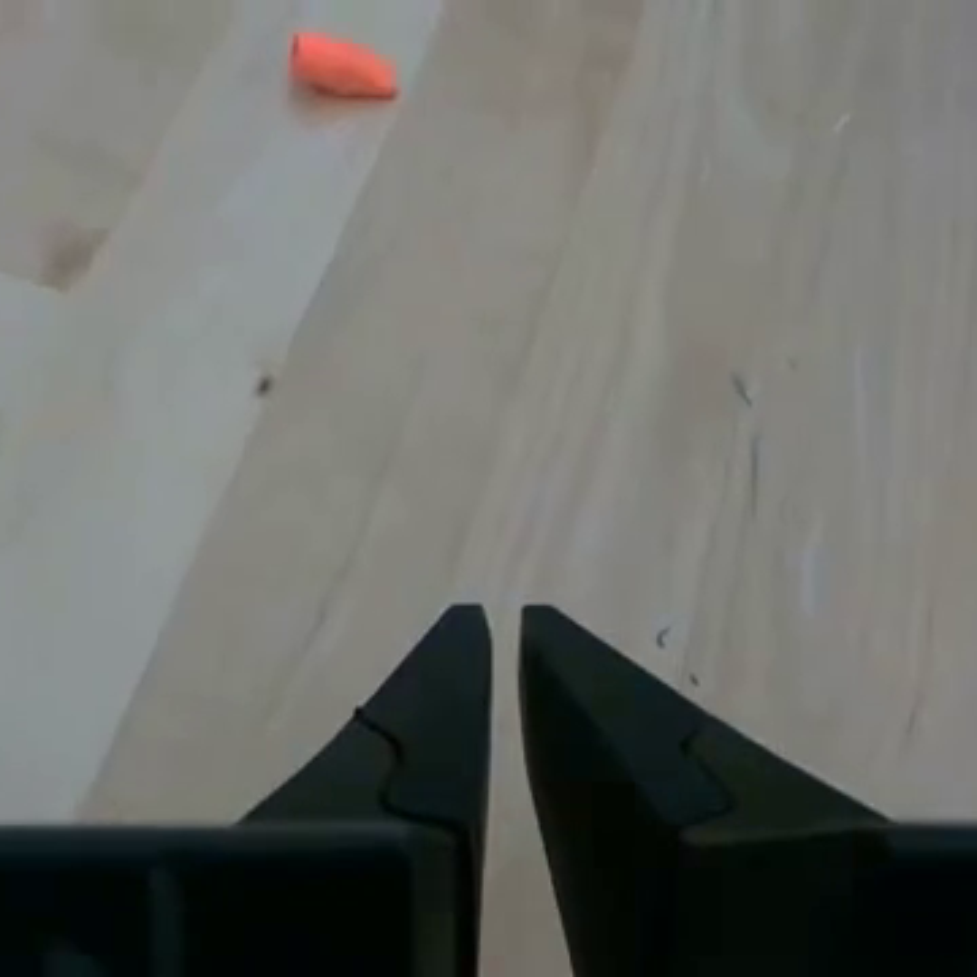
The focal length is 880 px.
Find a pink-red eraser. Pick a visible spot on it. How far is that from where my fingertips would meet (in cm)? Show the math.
Where the fingertips would meet: pixel (506, 651), depth: about 11.0 cm
Pink-red eraser: pixel (340, 63), depth: about 20.0 cm
Ahead = object depth - fingertip depth = 20.0 - 11.0 = 9.0 cm
Right of the fingertips: about -2.9 cm
Down from the fingertips: about -11.8 cm
Total distance = sqrt(ahead^2 + right^2 + down^2) = sqrt(9.0^2 + (-2.9)^2 + (-11.8)^2) = 15.1 cm
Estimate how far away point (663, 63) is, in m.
0.219
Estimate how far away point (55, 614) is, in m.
0.157
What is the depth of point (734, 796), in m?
0.061
